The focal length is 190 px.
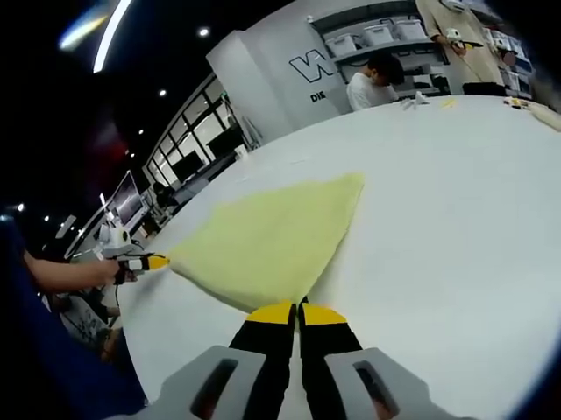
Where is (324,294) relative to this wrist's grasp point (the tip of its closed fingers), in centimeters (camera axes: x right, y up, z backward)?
(1.8, -0.9, -2.1)

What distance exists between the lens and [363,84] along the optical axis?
37.99 inches

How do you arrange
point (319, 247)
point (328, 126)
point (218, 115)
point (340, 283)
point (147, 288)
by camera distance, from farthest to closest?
point (218, 115) → point (328, 126) → point (147, 288) → point (319, 247) → point (340, 283)

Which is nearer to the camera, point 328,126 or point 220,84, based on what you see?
point 328,126

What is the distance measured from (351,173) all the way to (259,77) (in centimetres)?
263.2

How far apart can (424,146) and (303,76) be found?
2.578 metres

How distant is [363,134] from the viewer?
44.9cm

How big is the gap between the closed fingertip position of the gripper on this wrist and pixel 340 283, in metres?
0.039

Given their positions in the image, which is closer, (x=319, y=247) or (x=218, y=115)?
(x=319, y=247)

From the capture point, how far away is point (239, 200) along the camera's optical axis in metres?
0.419

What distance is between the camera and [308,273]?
0.165 m

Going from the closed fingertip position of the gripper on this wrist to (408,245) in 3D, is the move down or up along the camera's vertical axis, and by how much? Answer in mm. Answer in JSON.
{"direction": "up", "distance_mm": 32}

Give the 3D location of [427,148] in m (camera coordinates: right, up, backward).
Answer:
(0.243, 0.127, -0.248)

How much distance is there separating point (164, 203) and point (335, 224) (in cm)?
367.9

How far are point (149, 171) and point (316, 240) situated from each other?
7472mm

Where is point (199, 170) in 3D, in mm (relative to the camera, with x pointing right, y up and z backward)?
(-1602, 860, -2890)

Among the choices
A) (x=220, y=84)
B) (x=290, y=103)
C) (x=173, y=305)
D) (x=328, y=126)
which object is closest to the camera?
(x=173, y=305)

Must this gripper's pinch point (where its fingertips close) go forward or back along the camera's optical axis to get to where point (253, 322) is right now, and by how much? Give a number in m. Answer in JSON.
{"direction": "back", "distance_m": 0.045}

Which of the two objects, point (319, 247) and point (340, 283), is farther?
point (319, 247)

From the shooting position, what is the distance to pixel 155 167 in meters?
5.069

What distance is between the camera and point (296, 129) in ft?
8.350

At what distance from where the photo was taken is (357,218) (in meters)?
0.206

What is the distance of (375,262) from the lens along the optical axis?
14.8 centimetres

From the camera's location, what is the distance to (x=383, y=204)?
201 mm

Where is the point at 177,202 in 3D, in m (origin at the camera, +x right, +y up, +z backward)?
(-2.008, 0.295, -2.841)

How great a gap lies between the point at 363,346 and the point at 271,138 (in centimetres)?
284.0
